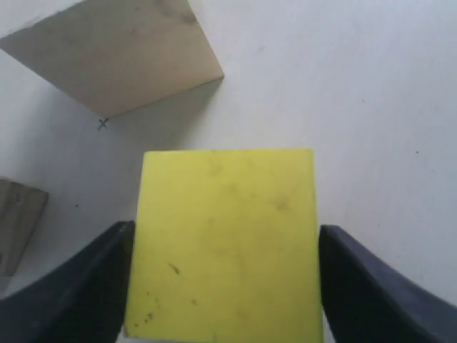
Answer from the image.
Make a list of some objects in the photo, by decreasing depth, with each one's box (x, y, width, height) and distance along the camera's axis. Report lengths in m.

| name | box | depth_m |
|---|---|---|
| wooden block | [0, 179, 49, 97] | 0.196 |
| wooden block | [0, 0, 223, 117] | 0.170 |

